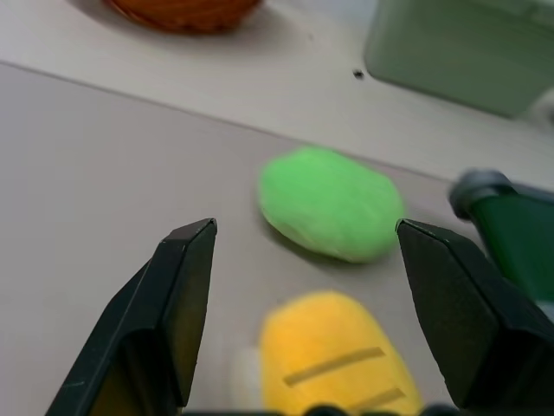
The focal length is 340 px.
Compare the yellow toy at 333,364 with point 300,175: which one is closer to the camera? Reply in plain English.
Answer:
The closer one is the yellow toy at 333,364.
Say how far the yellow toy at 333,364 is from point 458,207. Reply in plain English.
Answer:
The distance is about 15.3 cm.
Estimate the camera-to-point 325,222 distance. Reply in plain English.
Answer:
Maybe 20.7 cm.
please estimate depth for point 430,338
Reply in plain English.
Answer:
About 8.4 cm from the camera.
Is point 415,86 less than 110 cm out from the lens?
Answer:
yes
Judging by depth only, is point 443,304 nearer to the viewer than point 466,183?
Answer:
yes
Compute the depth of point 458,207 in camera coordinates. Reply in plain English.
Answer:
Its depth is about 23.6 cm.
